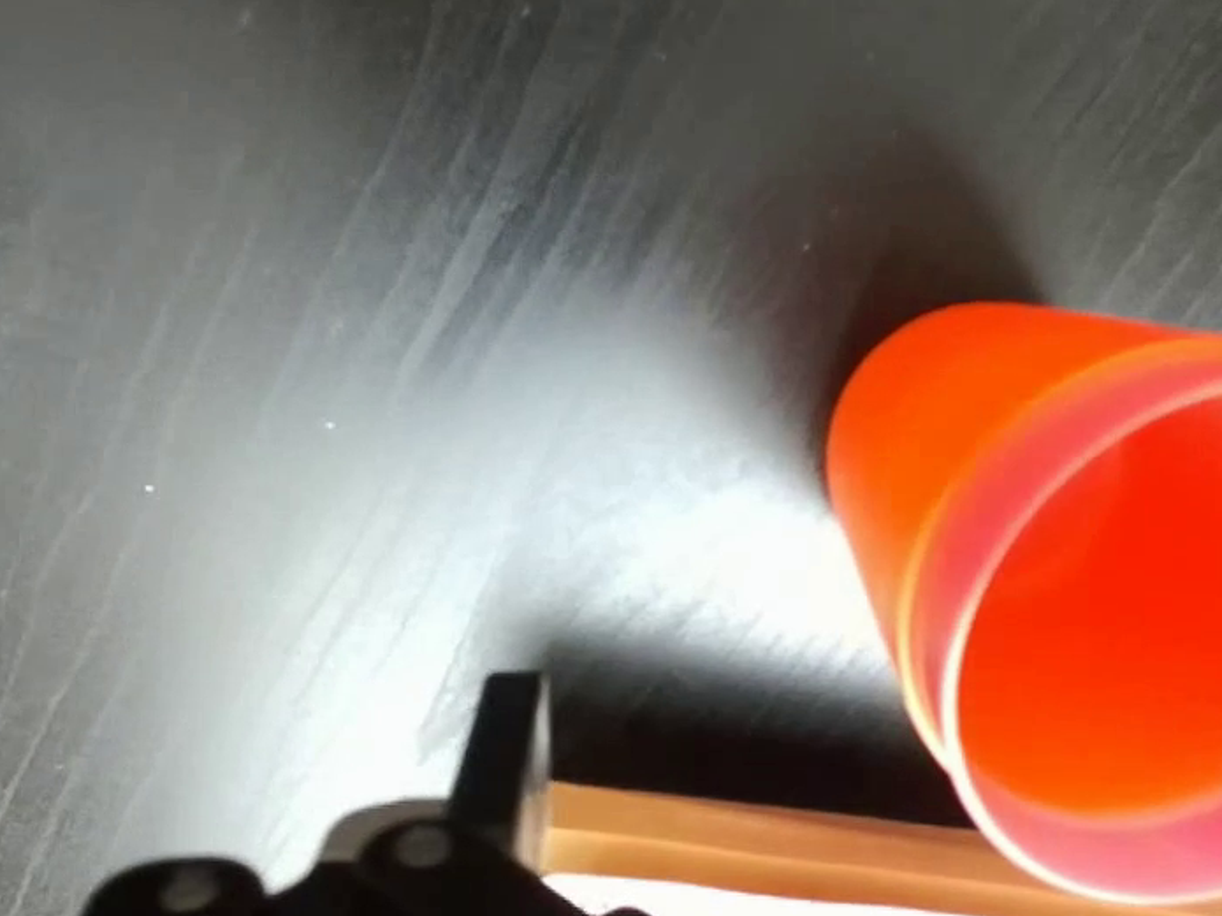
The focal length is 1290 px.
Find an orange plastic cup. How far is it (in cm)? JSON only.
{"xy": [1166, 516], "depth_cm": 24.2}
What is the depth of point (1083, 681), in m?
0.23
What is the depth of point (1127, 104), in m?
0.24
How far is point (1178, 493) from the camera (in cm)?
24.0
